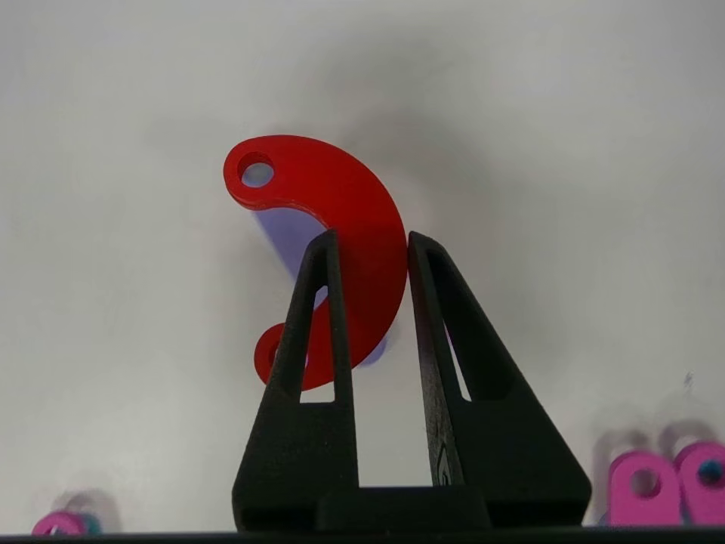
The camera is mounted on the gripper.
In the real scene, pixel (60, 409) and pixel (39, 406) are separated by 0.9 centimeters, point to point.
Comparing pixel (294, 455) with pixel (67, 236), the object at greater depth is pixel (67, 236).
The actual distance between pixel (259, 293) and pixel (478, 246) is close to 7.9 centimeters.
